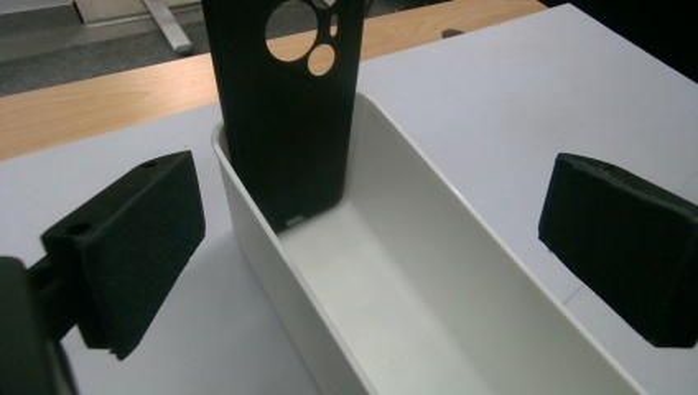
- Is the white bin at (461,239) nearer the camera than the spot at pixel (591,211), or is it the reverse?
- Closer: the spot at pixel (591,211)
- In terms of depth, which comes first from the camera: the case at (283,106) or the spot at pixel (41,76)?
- The case at (283,106) is closer.
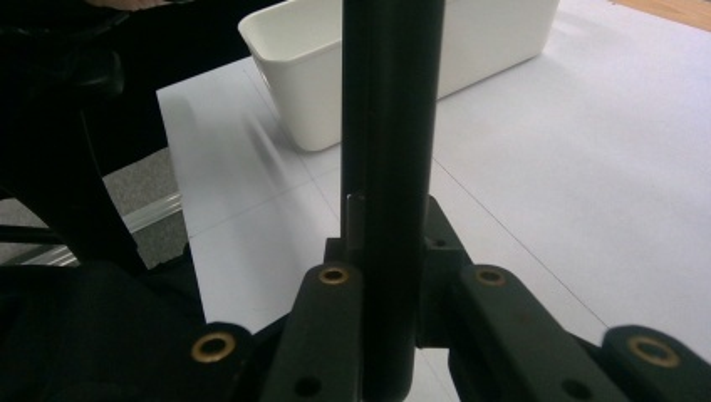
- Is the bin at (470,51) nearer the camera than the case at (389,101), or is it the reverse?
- Closer: the case
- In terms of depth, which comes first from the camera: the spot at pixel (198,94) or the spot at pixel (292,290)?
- The spot at pixel (292,290) is closer.
